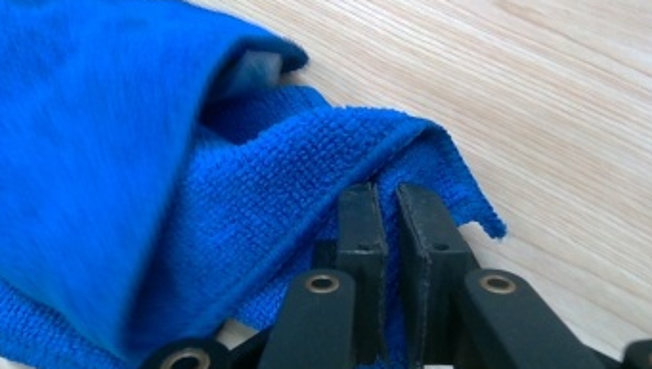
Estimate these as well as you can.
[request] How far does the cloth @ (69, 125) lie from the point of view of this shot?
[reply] 14.3cm
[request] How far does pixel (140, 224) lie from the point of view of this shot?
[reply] 10.3cm
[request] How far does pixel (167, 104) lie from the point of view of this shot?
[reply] 11.8cm
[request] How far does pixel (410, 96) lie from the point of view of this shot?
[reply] 15.8cm
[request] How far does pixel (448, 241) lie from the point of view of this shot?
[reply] 7.5cm
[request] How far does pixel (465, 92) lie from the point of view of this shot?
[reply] 15.7cm
